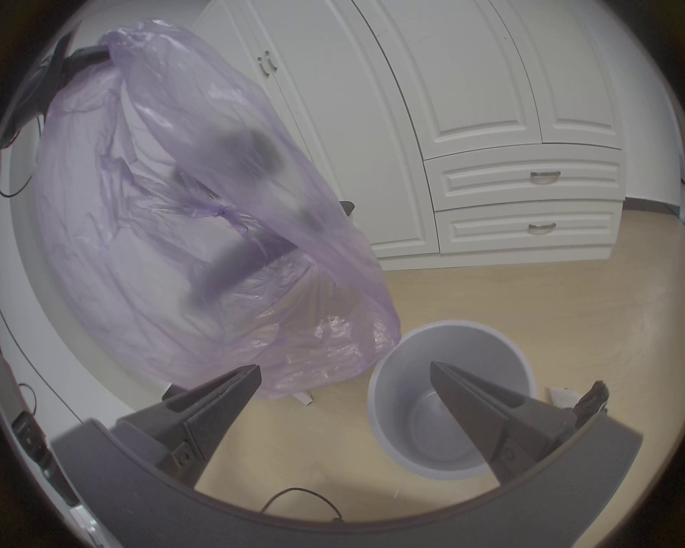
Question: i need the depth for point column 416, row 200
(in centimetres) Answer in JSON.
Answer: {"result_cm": 61.1}

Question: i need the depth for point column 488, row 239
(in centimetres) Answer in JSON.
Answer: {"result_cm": 56.8}

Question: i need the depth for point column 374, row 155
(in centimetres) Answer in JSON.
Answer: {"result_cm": 56.9}

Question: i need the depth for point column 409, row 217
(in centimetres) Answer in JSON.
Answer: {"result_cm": 66.4}

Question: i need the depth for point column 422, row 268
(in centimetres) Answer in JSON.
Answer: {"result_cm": 79.4}

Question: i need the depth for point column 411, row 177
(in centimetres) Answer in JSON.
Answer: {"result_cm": 56.7}

